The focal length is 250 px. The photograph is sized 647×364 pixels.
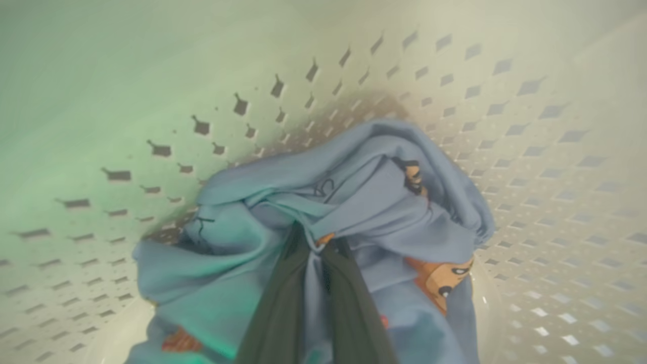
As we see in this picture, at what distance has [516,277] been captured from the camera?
140 millimetres

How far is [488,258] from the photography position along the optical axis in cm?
14.7

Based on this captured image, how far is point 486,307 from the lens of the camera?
0.155 metres

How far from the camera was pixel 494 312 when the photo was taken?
15.4cm

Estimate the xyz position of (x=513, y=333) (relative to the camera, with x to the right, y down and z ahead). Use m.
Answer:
(0.120, 0.101, 0.148)

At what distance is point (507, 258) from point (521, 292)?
2.7cm

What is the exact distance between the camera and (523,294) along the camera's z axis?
0.142 metres

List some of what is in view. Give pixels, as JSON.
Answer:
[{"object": "clothes", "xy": [364, 197]}]

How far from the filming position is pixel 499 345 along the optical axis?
150 millimetres

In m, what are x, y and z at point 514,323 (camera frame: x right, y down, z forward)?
(0.120, 0.094, 0.148)

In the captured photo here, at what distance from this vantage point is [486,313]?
155 millimetres

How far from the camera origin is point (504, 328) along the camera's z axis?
15.1 centimetres
